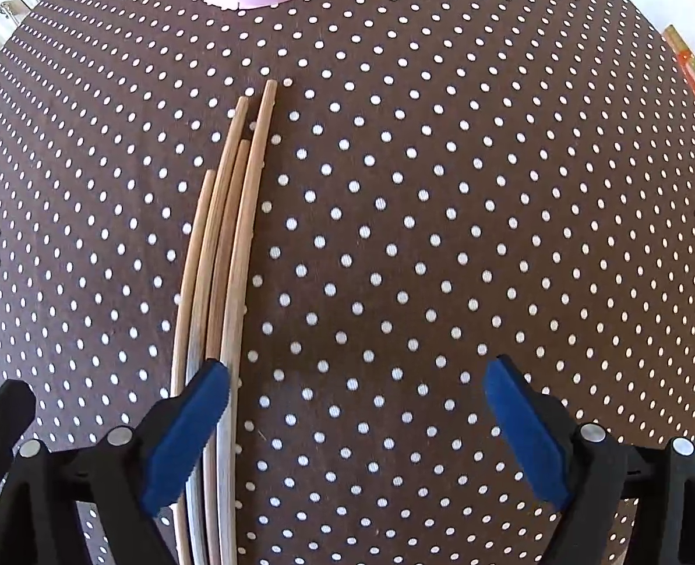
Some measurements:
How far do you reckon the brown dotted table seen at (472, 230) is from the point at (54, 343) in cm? 23 centimeters
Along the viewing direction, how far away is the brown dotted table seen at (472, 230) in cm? 15 centimeters
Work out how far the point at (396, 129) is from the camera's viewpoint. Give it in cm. 16 centimeters
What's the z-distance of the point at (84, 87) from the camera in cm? 16 centimeters
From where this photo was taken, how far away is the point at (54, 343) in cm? 15 centimeters
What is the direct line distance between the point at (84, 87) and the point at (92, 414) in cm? 20 centimeters
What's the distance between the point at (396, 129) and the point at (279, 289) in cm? 9 centimeters
